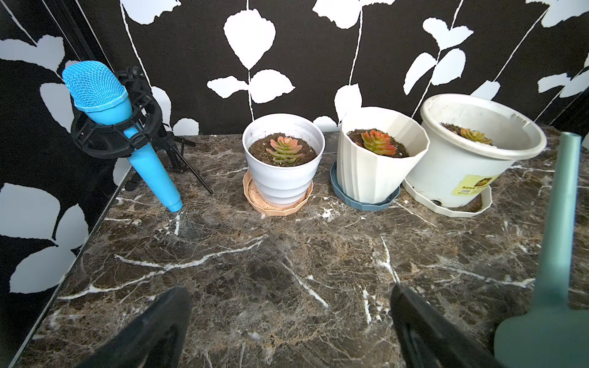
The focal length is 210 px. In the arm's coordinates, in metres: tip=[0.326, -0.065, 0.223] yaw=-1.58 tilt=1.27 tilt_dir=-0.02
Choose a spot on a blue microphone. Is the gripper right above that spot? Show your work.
Blue microphone: pixel (108, 105)
Where the gripper would land: (285, 362)
Gap right in the picture ≈ -0.194 m
Gap up in the picture ≈ 0.176 m
Picture right, in the arm's axes = (cos(yaw), sin(yaw)) = (cos(-1.58), sin(-1.58)) = (-0.009, -1.000)
Picture up, in the arm's axes = (-sin(yaw), cos(yaw)) = (1.000, -0.009)
Move = gap right · picture right + gap up · picture up = -0.194 · (-0.009, -1.000) + 0.176 · (1.000, -0.009) = (0.178, 0.192) m
Target = tip + move = (0.326, -0.065) + (0.178, 0.192) = (0.504, 0.127) m
Distance to move = √(0.178² + 0.192²) = 0.262 m
Lined up (within 0.02 m)? 0.262 ≥ 0.02, so no
